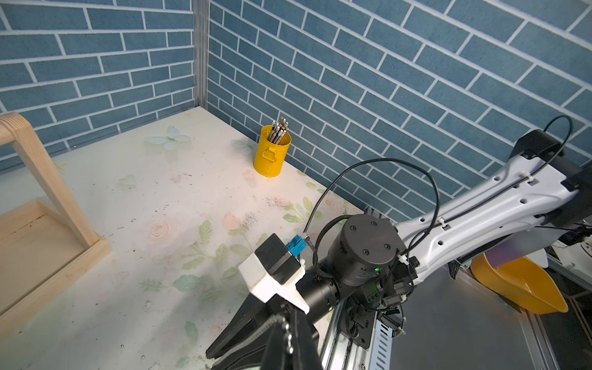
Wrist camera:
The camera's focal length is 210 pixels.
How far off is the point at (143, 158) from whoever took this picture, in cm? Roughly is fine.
54 cm
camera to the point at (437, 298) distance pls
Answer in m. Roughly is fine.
0.55 m
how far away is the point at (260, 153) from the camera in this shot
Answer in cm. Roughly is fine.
61 cm
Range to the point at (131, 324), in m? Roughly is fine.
0.33 m
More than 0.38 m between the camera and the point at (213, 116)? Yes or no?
Yes
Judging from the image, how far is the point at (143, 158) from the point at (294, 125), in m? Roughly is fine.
0.44 m
